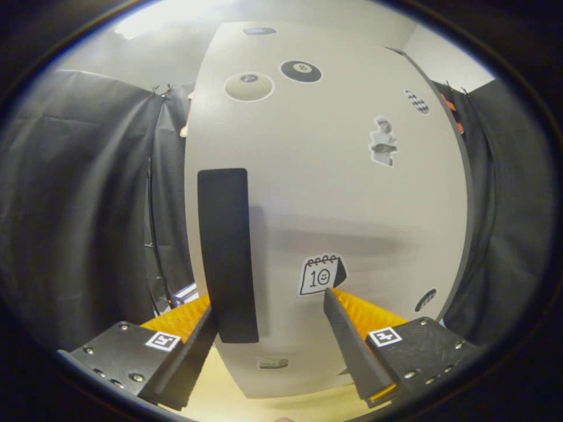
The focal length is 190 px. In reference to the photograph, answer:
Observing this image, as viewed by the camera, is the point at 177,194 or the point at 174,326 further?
the point at 177,194

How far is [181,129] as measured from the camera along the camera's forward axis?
61.7 cm

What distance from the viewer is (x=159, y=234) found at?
2.178ft

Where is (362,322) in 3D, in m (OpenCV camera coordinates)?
(0.048, 0.073, 0.086)

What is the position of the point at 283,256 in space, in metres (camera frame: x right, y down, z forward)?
(0.002, 0.038, 0.136)

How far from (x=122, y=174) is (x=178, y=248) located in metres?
0.430

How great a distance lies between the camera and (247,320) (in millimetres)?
109

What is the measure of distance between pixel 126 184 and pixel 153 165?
0.487 feet

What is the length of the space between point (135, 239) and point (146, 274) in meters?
0.202

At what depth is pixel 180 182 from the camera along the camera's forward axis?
25.00 inches

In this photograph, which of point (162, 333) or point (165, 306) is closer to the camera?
point (162, 333)

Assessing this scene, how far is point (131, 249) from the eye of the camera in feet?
2.028

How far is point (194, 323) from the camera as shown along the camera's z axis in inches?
3.27

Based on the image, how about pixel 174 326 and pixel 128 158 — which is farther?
pixel 128 158

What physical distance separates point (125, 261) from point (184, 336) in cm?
81.2

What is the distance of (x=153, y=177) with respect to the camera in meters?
0.645

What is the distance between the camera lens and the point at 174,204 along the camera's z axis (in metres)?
0.643
